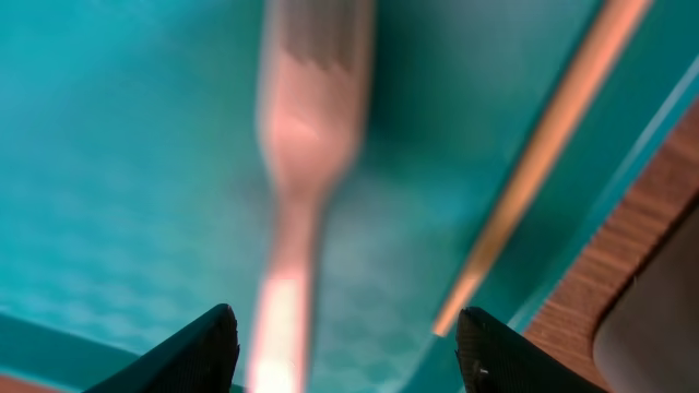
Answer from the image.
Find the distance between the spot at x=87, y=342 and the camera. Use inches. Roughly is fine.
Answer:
Looks like 6 in.
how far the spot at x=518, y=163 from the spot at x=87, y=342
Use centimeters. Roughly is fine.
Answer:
I'd say 18 cm.
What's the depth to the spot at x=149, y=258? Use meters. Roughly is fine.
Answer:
Its depth is about 0.13 m.
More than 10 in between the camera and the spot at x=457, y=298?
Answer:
No
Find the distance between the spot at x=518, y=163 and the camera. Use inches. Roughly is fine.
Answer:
Depth: 4 in.
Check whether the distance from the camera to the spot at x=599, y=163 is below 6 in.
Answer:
Yes
